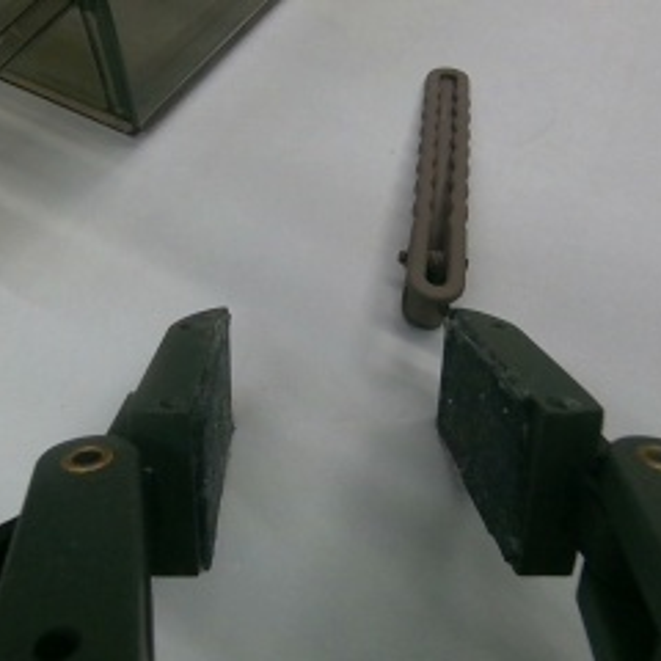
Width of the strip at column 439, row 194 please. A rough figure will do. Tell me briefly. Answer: Best guess: 11 millimeters.
